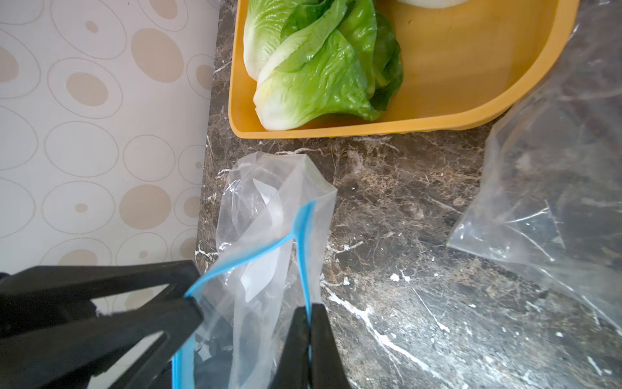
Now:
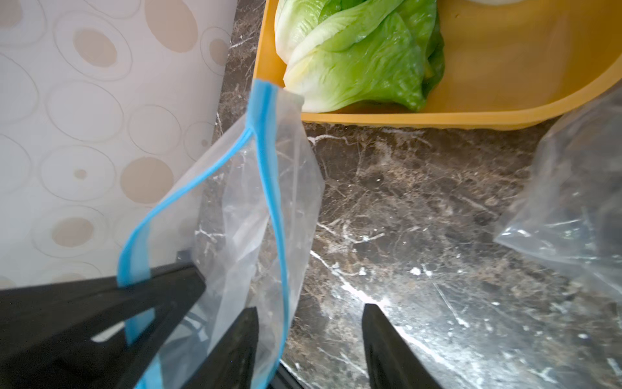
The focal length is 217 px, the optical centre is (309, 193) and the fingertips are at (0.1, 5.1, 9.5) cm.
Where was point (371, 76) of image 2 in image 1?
[323, 92]
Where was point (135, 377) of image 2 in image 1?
out of view
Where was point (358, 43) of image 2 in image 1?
[308, 62]
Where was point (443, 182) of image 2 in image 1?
[412, 186]
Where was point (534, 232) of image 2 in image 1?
[481, 235]
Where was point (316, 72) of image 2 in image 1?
[277, 92]
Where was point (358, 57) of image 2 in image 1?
[310, 75]
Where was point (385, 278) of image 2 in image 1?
[367, 287]
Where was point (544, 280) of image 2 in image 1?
[517, 278]
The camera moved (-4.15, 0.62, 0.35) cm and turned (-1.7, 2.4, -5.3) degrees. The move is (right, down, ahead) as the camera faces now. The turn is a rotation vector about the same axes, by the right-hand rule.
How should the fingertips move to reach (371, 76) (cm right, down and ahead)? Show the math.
Match in image 1: (323, 92)
Lens distortion: small
Corrected for the turn = (323, 92) rotated by (1.7, -2.4, 5.3) degrees = (324, 86)
Disparity in x = 324 - 371 = -47 px
Pixels from centre = 324 - 309 = 15 px
Depth = (focal length * move right - pixels from centre * move ahead) / disparity = (217 * (-4.15) - 15 * 0.35) / (-47) = (-900.55 - 5.25) / (-47) = -905.8 / (-47) = 19.3 cm
Right of the camera ≈ 5.5 cm
Down from the camera ≈ -9.7 cm
Offset = (right, down, depth) - fingertips = (5.5, -9.7, 19.3) - (0.1, 5.1, 9.5) = (5.4, -14.8, 9.8) cm
If I closed now, would that point be between the fingertips? no
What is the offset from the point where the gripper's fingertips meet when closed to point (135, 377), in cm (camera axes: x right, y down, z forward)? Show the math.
Match in image 1: out of view, so can't triangulate
Depth ≈ 10.3 cm
Right of the camera ≈ -8.3 cm
Down from the camera ≈ 8.2 cm
Offset = (right, down, depth) - fingertips = (-8.3, 8.2, 10.3) - (0.1, 5.1, 9.5) = (-8.4, 3.1, 0.8) cm
If I closed now, would that point be between the fingertips? no
